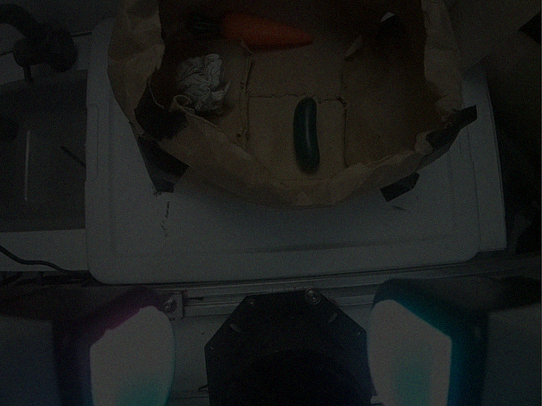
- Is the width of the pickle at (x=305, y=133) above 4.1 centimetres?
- no
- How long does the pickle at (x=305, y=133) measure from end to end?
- 7.2 centimetres
